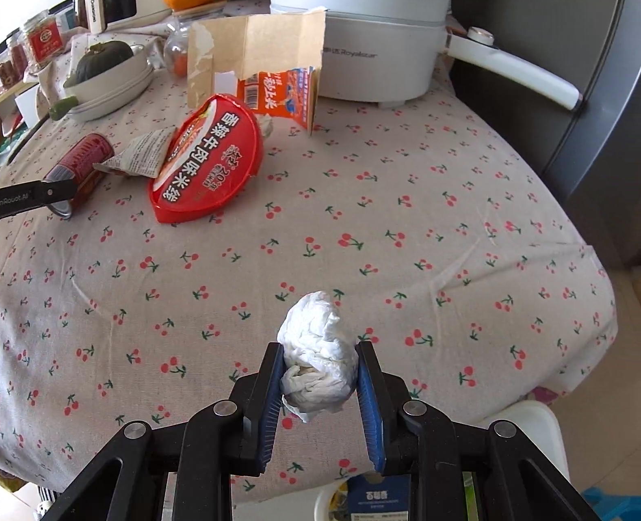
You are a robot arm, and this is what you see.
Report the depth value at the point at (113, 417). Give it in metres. I'd estimate 0.123 m.
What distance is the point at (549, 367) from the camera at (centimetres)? Somewhere near 15.2 cm.
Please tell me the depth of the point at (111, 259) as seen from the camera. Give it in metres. It's 0.178 m away.
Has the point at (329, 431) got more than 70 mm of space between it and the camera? yep
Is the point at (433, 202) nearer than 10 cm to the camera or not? nope
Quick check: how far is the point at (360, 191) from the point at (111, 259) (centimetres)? The distance is about 20.6 cm.
